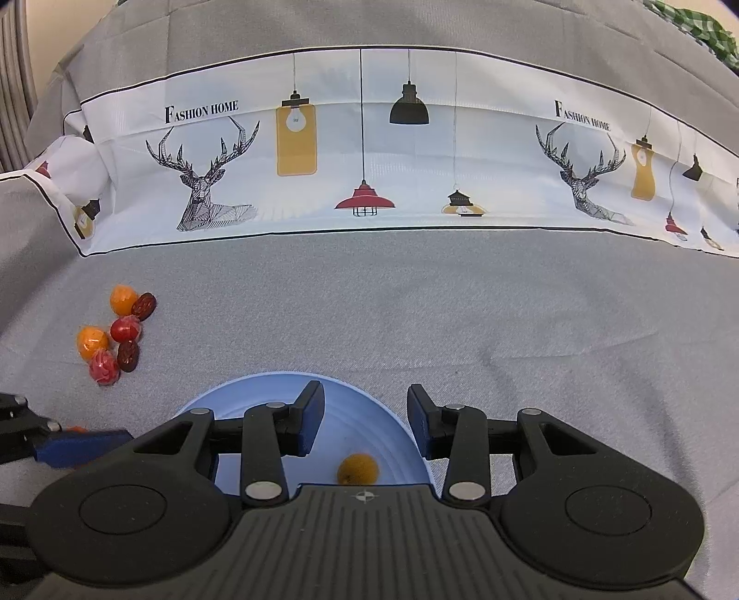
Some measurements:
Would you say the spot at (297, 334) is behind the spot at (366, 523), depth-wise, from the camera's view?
yes
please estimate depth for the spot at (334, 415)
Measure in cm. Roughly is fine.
The camera depth at the spot at (334, 415) is 24 centimetres.
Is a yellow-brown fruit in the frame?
yes
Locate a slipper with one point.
I'd need a view that shows the slipper, and this one doesn't.
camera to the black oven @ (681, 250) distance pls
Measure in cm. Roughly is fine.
This image doesn't seem to have a black oven in it.
